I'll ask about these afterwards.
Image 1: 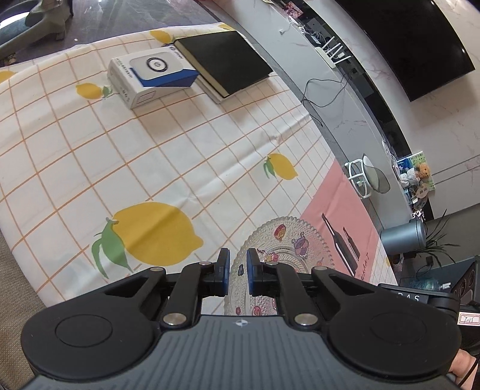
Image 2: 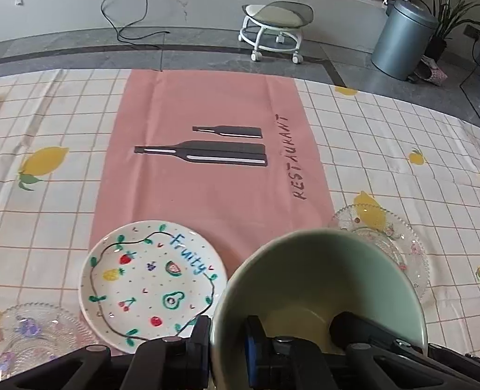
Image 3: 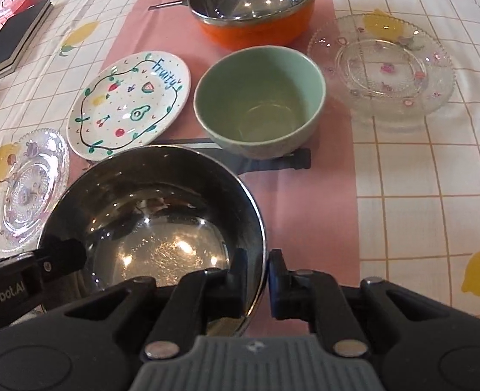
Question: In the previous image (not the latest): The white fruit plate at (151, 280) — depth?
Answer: 32.7cm

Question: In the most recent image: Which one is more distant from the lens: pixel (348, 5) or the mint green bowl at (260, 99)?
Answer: Pixel (348, 5)

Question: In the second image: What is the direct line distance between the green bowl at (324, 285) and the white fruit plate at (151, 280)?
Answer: 21.5cm

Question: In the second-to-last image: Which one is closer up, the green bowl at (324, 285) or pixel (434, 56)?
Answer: The green bowl at (324, 285)

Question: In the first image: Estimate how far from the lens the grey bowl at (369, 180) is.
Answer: 133.8cm

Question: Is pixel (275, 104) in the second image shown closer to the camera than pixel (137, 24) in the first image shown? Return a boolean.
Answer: True

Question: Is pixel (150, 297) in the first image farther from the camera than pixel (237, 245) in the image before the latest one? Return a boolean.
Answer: False

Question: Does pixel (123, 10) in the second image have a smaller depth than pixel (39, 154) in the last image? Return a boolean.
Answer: False

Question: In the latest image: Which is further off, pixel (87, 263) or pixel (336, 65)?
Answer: Pixel (336, 65)

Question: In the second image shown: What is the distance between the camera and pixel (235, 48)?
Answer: 146.9cm

